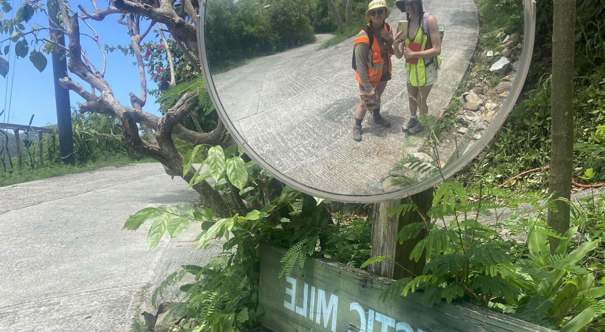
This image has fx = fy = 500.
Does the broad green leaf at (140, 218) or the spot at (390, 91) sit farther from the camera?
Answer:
broad green leaf at (140, 218)
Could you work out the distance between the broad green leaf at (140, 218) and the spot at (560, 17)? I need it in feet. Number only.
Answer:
4.3
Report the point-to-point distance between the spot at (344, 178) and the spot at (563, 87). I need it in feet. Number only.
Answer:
2.3
